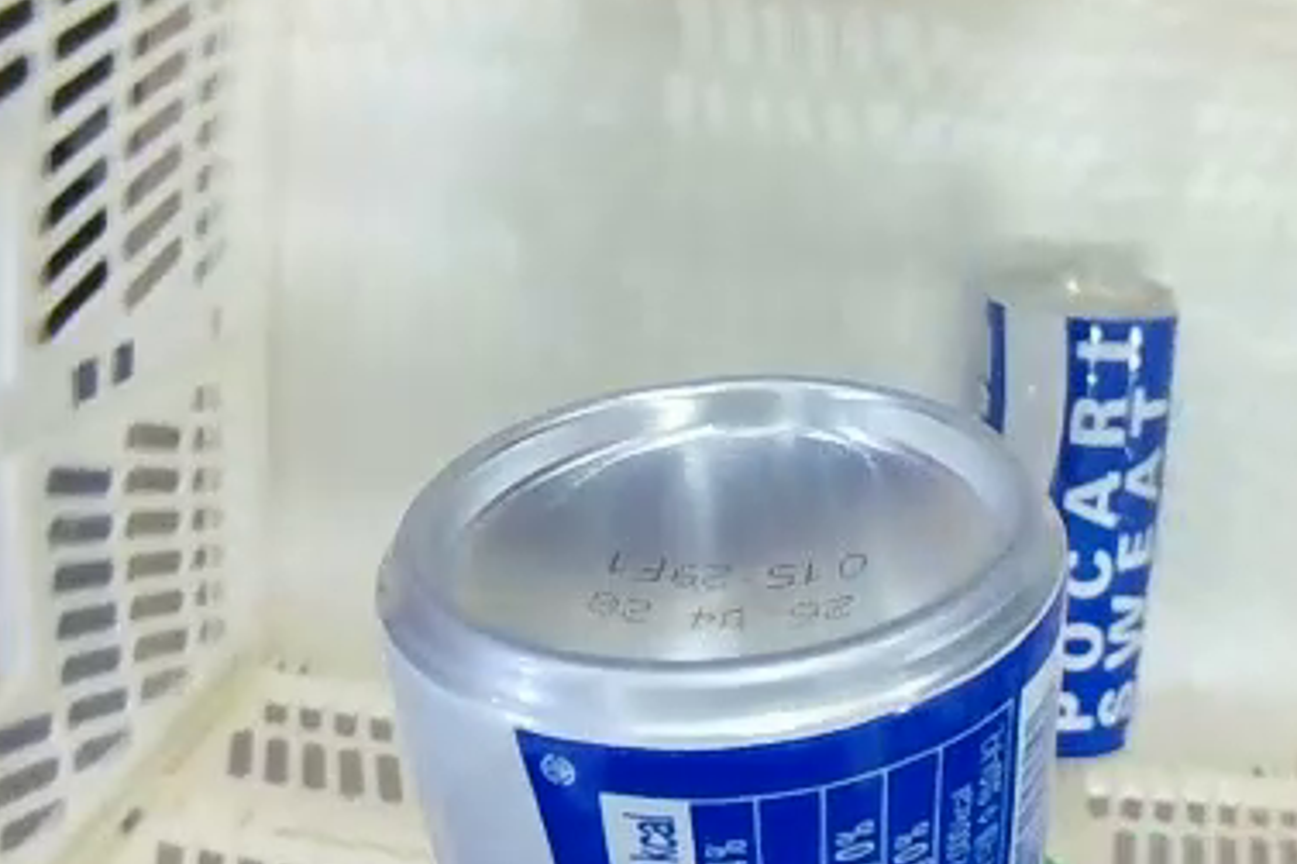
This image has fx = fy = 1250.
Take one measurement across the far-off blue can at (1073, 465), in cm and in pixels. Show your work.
True size: about 14.3 cm
Edges: (1062, 755), (1082, 250)
Size in pixels = sqrt((1082 - 1062)^2 + (755 - 250)^2) = 505 px
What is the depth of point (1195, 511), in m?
0.36
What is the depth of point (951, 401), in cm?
35.7
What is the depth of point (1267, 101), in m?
0.32
